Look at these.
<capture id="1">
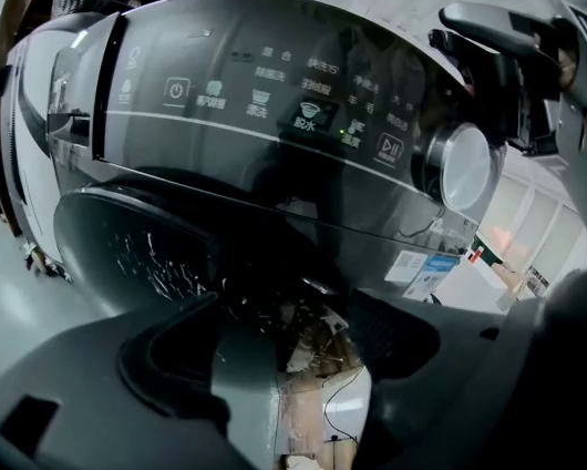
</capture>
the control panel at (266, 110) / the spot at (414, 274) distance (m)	0.190
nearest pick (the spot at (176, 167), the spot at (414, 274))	spot at (176, 167)
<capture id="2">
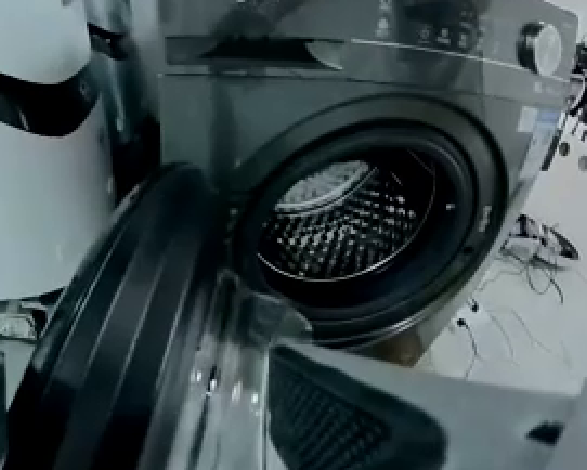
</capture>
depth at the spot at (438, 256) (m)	0.615
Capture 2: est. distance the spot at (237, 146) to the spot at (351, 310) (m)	0.395
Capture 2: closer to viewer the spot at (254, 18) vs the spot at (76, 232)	spot at (254, 18)
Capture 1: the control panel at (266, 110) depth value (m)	0.079
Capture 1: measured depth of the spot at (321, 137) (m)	0.088
